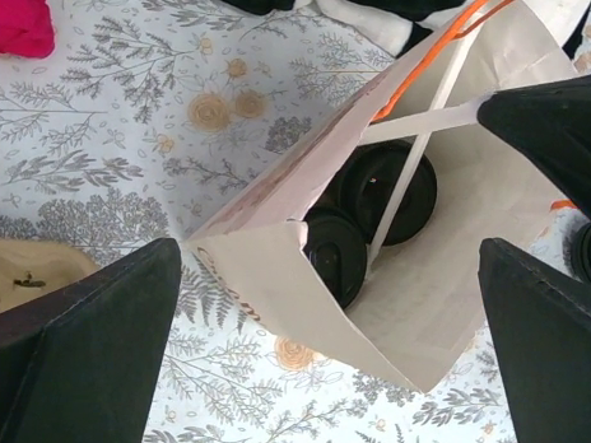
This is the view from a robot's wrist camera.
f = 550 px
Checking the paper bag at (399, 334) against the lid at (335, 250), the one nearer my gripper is the paper bag.
